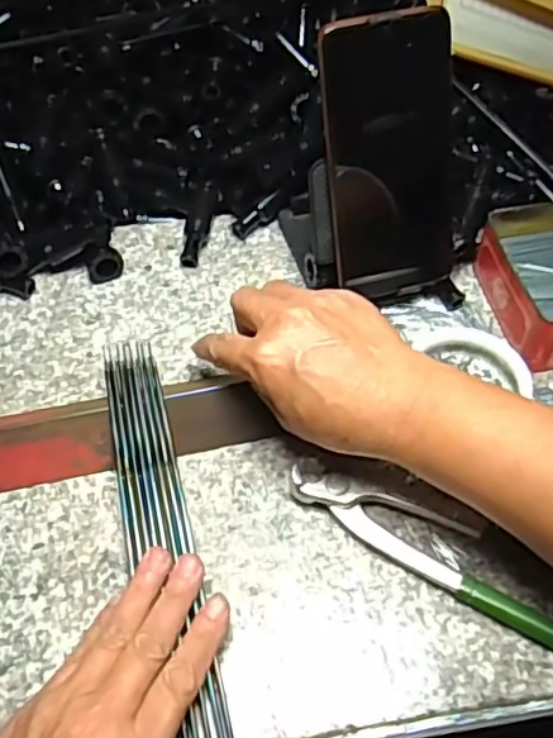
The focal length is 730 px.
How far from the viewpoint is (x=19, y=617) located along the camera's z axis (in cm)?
37.4

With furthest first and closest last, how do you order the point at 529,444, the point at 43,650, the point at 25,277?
1. the point at 25,277
2. the point at 43,650
3. the point at 529,444

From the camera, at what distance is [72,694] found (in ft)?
1.05

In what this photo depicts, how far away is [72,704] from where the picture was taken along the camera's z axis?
316 millimetres

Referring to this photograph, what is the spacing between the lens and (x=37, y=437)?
0.41 m

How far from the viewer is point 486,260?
48.4 centimetres

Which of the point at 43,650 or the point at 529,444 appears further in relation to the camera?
the point at 43,650

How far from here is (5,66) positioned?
52.7 centimetres

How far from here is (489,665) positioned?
361 mm

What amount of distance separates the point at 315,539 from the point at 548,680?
0.13 m

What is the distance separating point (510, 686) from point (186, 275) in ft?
1.04

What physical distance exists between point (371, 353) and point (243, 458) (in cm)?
11.0

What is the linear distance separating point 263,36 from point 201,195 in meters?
0.13

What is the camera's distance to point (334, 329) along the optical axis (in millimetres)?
365

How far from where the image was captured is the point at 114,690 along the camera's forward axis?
32.1 centimetres

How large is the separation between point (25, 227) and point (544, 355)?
1.175ft

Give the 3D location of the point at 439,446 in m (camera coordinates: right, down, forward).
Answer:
(0.074, 0.035, 0.334)

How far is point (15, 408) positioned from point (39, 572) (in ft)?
0.36

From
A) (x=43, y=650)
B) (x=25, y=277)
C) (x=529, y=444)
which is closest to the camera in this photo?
(x=529, y=444)

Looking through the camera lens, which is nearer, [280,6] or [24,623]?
[24,623]

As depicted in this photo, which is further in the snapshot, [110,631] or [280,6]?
[280,6]

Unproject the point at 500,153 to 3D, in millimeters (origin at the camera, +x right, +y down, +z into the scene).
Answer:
(163, -157, 525)

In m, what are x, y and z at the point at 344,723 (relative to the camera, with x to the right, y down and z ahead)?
(0.032, 0.163, 0.346)
